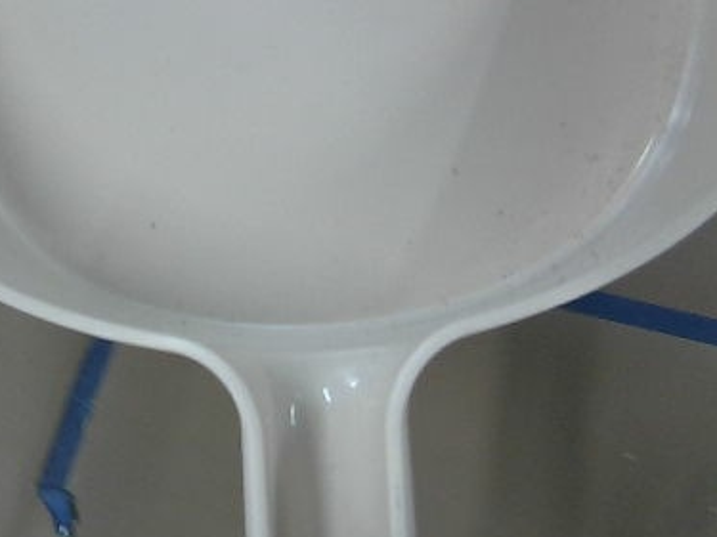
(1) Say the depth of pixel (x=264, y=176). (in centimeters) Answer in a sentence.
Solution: Pixel (x=264, y=176) is at a depth of 22.7 cm.
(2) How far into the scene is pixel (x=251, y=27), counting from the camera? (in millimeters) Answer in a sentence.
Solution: Pixel (x=251, y=27) has a depth from the camera of 233 mm.
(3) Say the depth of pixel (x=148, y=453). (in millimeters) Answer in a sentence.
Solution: From where the picture was taken, pixel (x=148, y=453) is about 321 mm away.
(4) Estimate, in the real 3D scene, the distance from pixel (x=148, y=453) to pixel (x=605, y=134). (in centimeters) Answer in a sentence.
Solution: The actual distance between pixel (x=148, y=453) and pixel (x=605, y=134) is close to 19.5 cm.
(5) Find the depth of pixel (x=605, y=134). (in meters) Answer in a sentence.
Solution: The distance between the lens and pixel (x=605, y=134) is 0.223 m.
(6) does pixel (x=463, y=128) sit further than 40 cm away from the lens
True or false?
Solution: False
